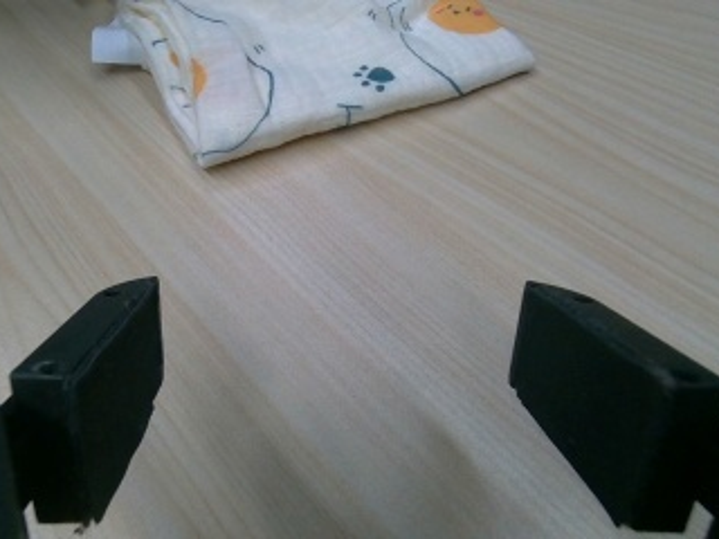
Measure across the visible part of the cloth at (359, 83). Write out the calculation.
Actual size ≈ 13.5 cm
Edge pixels: (156, 83), (493, 83)
Size in the image = 493 − 156 = 337 px
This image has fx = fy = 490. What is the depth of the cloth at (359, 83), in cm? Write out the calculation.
Depth = focal length × actual size ÷ size in the image = 490 × 13.5 ÷ 337 = 19.6 cm
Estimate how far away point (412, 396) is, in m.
0.128
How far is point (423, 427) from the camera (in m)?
0.124
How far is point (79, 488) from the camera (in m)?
0.065
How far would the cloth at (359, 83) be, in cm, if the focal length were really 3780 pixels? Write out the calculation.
Depth = focal length × actual size ÷ size in the image = 3780 × 13.5 ÷ 337 = 151.4 cm
